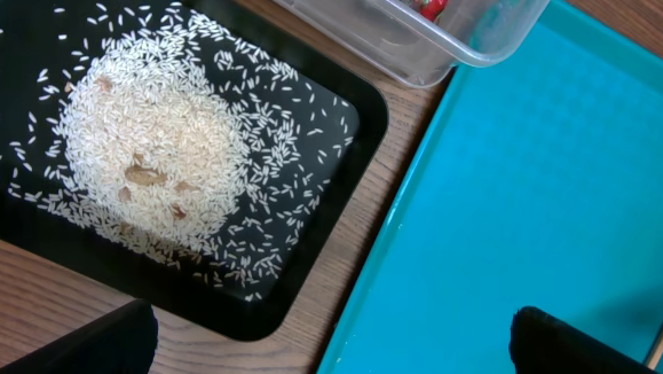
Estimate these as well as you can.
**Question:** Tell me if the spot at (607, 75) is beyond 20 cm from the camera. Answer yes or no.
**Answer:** yes

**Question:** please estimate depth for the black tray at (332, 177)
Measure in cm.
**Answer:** 27.2 cm

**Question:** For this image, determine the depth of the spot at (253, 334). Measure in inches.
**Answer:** 9.6 in

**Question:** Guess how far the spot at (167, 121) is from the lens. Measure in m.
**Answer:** 0.252 m

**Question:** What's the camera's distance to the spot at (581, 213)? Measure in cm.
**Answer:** 30.2 cm

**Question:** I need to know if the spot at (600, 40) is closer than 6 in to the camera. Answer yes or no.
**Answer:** no

